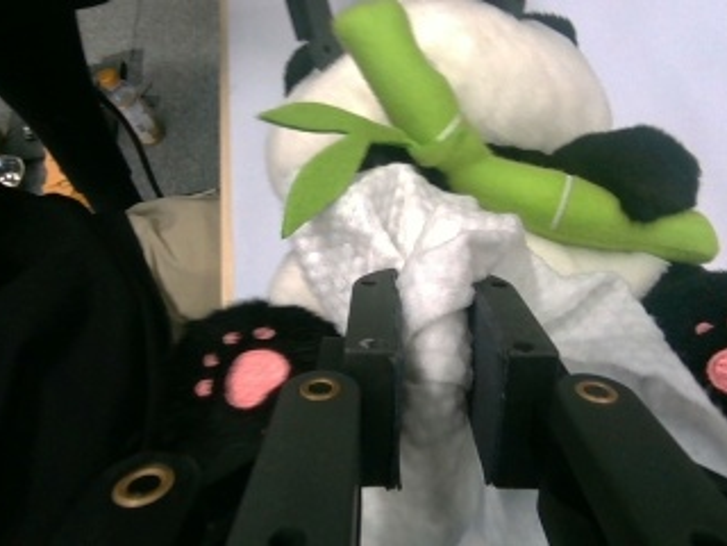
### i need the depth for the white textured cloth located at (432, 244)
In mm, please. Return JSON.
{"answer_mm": 101}

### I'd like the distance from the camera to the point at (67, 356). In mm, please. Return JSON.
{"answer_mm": 306}

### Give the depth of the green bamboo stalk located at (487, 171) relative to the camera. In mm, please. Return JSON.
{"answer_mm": 133}

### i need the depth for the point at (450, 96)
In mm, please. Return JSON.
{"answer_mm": 129}

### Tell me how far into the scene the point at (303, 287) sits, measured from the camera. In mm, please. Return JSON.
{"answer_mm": 116}

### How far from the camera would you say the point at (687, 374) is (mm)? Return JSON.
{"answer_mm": 83}

